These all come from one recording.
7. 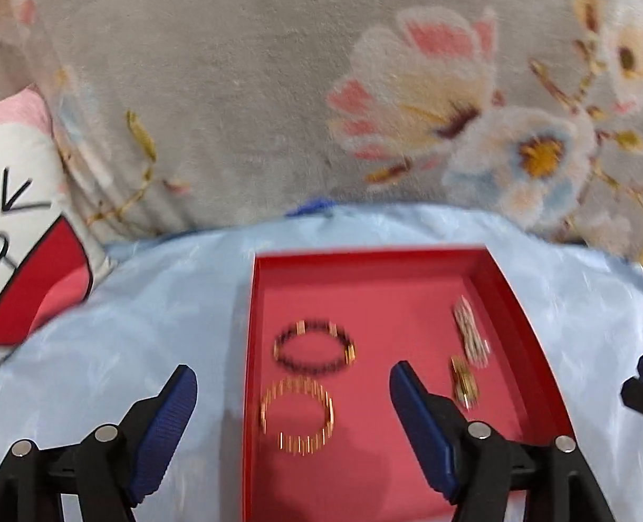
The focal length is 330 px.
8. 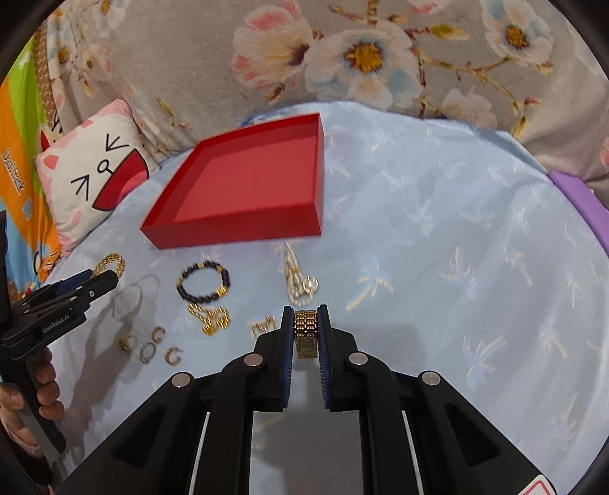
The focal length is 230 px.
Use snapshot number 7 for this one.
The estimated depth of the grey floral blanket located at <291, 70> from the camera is 0.28 m.
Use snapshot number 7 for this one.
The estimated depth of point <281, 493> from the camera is 0.18 m.
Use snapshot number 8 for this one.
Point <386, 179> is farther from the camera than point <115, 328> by 0.09 m.
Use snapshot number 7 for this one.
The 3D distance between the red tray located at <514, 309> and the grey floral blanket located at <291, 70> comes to 0.31 m.
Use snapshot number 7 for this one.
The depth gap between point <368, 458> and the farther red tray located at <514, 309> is 0.06 m.
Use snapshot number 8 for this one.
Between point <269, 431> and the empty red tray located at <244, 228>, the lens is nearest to point <269, 431>.
